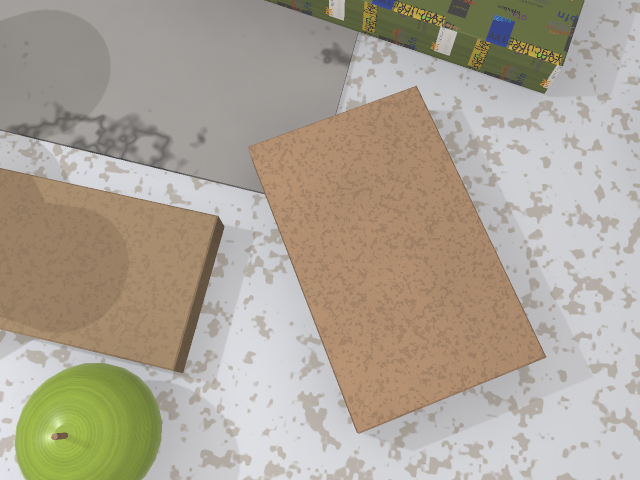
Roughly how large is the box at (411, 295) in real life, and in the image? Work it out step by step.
Real size ≈ 14.8 cm
Edges: (339, 114), (451, 395)
Size in the image = √((451 - 339)² + (395 - 114)²) = 302 px
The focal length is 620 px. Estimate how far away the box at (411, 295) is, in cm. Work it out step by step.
Distance from the camera = focal length · real size / size in the image = 620 · 14.8 / 302 = 30.4 cm
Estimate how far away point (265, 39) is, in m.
0.361
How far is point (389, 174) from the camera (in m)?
0.310
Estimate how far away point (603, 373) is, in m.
0.311
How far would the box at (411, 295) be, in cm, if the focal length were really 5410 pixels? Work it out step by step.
Distance from the camera = focal length · real size / size in the image = 5410 · 14.8 / 302 = 265.1 cm
